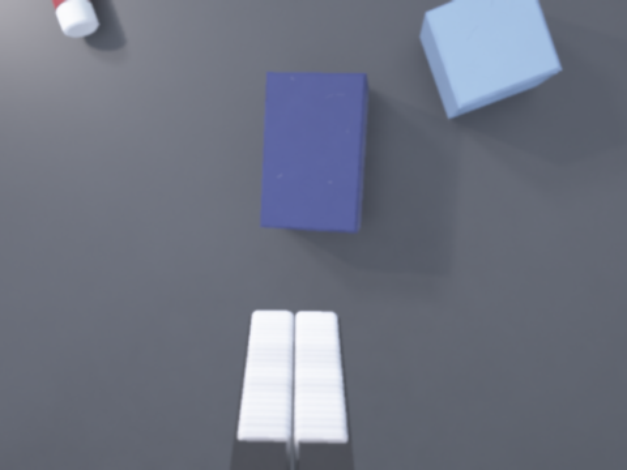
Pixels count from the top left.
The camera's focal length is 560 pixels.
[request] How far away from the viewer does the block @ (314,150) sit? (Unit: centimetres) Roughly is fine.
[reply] 23 cm
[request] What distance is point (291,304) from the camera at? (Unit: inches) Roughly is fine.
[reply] 11 in
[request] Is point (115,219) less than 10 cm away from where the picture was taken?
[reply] no
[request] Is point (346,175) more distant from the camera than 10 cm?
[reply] yes
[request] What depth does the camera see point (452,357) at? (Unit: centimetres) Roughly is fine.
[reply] 26 cm
